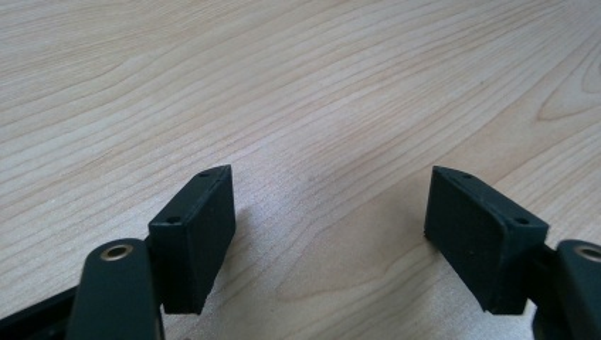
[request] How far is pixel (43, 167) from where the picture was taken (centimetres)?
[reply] About 11.5 centimetres.
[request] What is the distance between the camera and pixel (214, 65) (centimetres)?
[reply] About 14.3 centimetres.
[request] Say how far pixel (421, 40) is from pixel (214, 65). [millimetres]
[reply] About 103 millimetres.
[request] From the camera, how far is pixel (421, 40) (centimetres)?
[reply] About 15.4 centimetres.
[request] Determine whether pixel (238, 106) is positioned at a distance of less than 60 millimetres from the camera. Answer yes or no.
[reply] No.
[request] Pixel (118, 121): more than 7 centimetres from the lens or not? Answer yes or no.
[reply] Yes.
